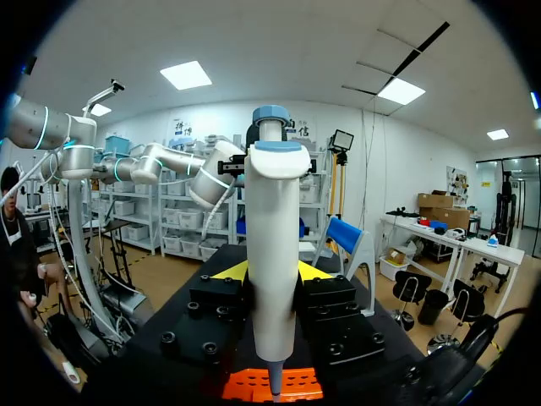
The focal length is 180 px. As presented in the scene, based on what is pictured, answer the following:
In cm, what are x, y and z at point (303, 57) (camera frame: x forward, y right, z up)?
(154.4, 33.8, 159.5)

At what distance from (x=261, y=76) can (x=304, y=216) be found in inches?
84.08

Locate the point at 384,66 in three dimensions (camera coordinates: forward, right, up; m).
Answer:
(1.375, 1.307, 1.558)

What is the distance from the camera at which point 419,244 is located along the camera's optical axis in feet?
7.42

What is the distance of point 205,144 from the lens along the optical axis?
87.96 inches

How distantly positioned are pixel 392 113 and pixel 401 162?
0.94 m

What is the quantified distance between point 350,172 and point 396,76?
1.69 meters

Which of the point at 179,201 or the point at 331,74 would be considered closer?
the point at 331,74

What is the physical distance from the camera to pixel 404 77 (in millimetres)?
1424

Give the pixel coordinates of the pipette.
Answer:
(274, 211)

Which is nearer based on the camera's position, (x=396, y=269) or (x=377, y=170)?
(x=396, y=269)

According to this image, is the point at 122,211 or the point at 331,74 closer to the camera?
the point at 331,74

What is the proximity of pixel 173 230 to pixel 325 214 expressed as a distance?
2.37m

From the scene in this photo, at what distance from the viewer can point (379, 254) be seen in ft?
8.58

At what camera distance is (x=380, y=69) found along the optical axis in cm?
146.6

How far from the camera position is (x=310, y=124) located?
2677 millimetres

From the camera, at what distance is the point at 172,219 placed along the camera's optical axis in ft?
7.50

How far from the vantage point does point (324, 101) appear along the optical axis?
8.485ft
